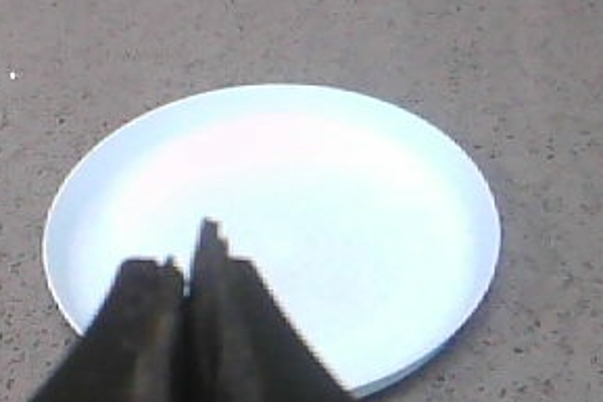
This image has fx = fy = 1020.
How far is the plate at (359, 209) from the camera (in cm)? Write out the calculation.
Actual span ≈ 18.5 cm
Edges: (66, 178), (494, 274)
Span in the image = sqrt((494 - 66)^2 + (274 - 178)^2) = 439 px
Depth = focal length * actual span / span in the image = 1020 * 18.5 / 439 = 43.0 cm
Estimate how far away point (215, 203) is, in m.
0.460
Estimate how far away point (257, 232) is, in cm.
44.2
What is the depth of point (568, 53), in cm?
52.3
